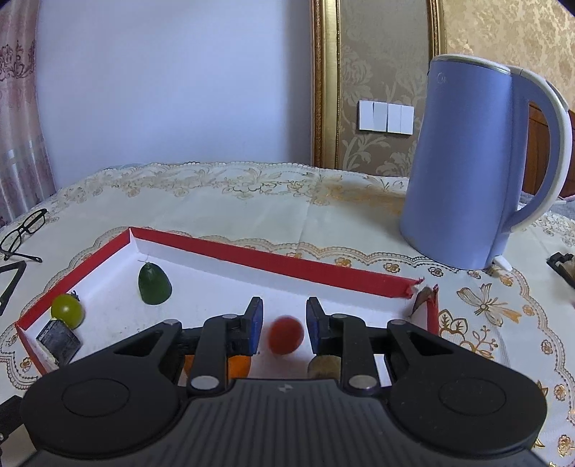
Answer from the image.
Operator: Does the spot at pixel (125, 63) sit beyond the 30 cm mark from the camera? (yes/no)
Robot: yes
Operator: What is the distance between the camera and the spot at pixel (321, 78)? In centimeters, please. Leave out the unit.
Robot: 64.2
Operator: Is it the case that the spot at pixel (120, 306) lies farther from the camera than the spot at pixel (151, 170)? (yes/no)
Robot: no
Operator: Find the depth of the spot at pixel (151, 43). In centimeters, please. Leave out the unit.
Robot: 66.0
